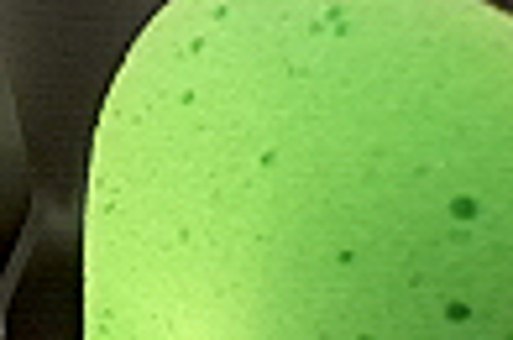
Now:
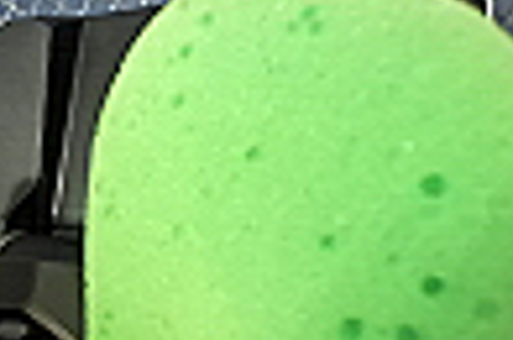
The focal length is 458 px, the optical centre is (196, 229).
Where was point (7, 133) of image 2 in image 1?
out of view
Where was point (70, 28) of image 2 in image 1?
out of view
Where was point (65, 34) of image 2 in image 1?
out of view
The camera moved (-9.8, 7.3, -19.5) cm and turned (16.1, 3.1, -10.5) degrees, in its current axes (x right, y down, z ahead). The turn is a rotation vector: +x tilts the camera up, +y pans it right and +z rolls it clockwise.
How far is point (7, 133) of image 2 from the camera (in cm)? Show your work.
Match in image 1: out of view, so can't triangulate
Depth ≈ 52.2 cm
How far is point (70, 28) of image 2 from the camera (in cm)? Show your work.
Match in image 1: out of view, so can't triangulate
Depth ≈ 52.1 cm
